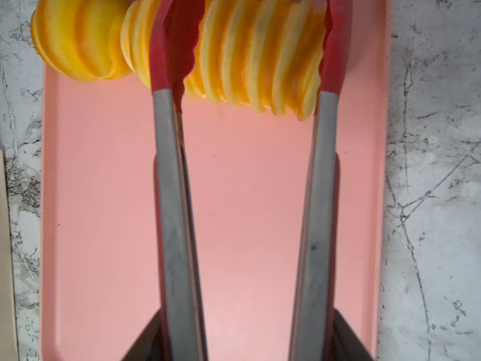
The small ridged roll @ (75, 32) — how much sideways and how much up or down to line up (centimeters)?
left 11.4 cm, then up 5.9 cm
From the tips of the fingers, how far forward along the approach axis is the large ridged roll @ (251, 46) (centimeters)?
10.7 cm
find the forward offset of the small ridged roll @ (75, 32) from the fingertips along the tool axis
Use centimeters.
16.1 cm
Under 6.8 cm from my fingertips to the pink tray @ (240, 195)? (Y/N)
N
